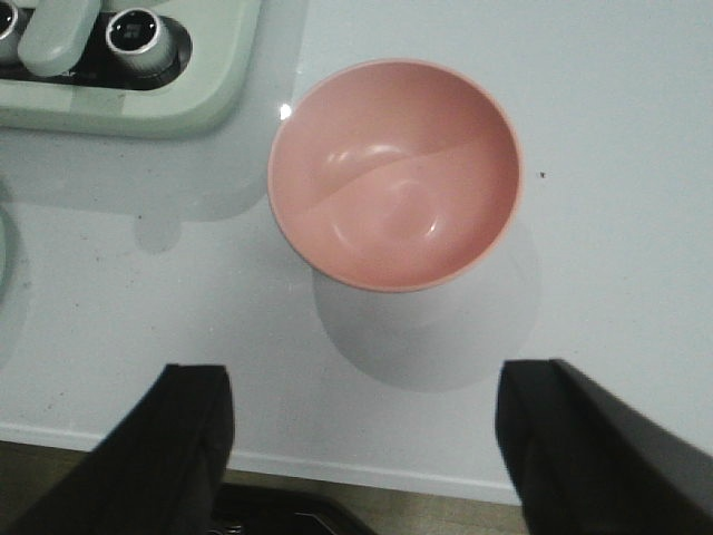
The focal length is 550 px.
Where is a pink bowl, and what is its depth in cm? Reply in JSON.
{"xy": [394, 169], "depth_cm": 33.8}
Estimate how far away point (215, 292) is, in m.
0.340
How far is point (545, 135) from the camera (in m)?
0.353
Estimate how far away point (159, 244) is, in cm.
35.2
